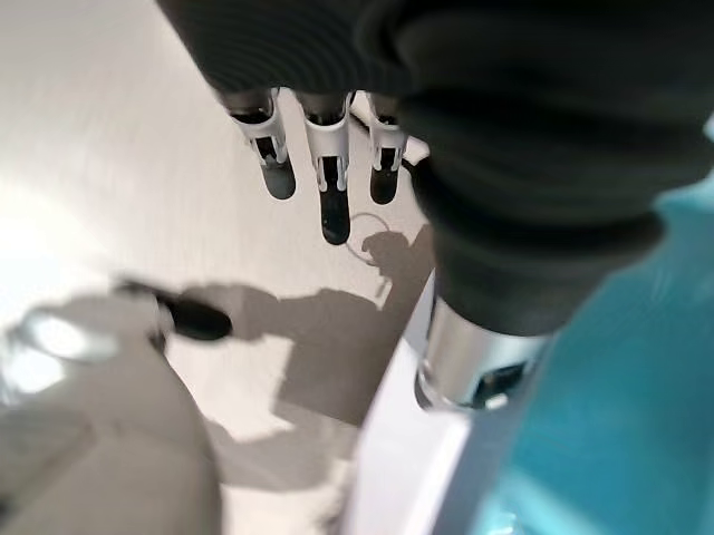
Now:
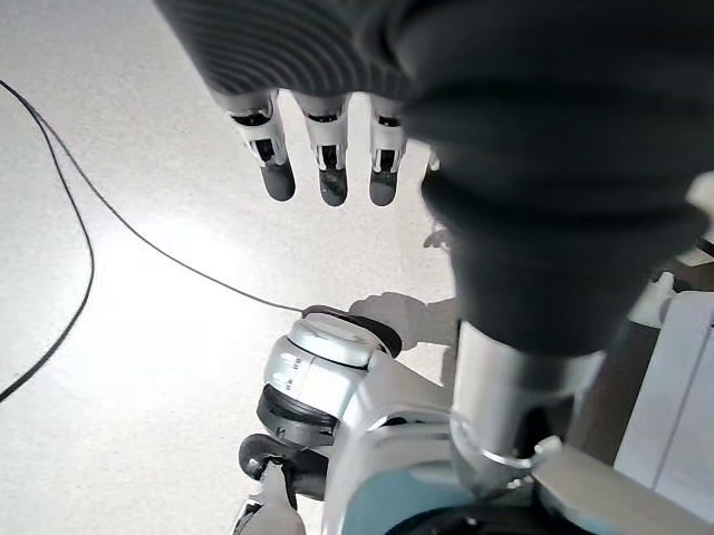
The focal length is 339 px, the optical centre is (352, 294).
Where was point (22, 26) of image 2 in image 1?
out of view
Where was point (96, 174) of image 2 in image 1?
out of view
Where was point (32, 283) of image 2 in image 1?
out of view
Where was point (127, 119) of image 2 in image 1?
out of view
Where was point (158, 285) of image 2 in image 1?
out of view
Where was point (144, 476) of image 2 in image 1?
out of view
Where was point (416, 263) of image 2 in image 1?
[259, 229]
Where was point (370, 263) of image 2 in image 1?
[206, 220]
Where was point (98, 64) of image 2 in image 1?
out of view
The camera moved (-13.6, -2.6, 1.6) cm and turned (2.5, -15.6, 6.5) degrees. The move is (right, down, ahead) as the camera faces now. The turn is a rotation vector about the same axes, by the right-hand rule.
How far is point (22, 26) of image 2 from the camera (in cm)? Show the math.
Same point in image 1: out of view, so can't triangulate
Depth ~ 55.8 cm
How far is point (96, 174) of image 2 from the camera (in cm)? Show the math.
Same point in image 1: out of view, so can't triangulate
Depth ~ 56.9 cm
